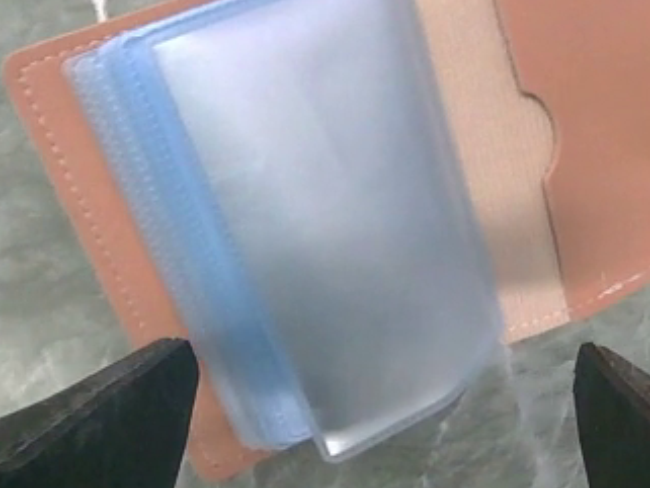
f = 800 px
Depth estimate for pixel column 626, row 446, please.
Approximately 10.8 cm.
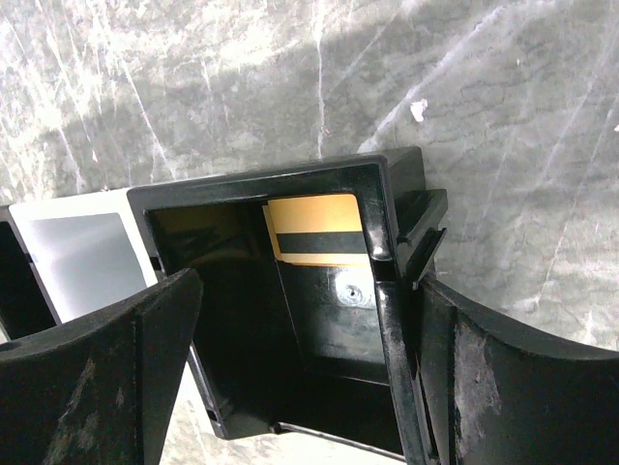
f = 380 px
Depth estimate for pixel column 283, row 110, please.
Approximately 20.4 cm.
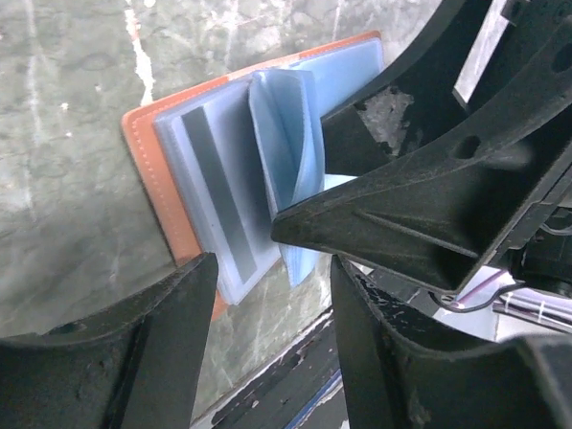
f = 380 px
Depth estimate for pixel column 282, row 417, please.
Approximately 25.1 cm.
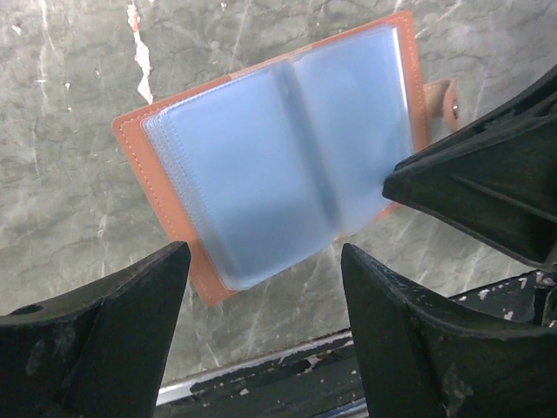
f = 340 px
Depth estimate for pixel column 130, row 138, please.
Approximately 15.6 cm.
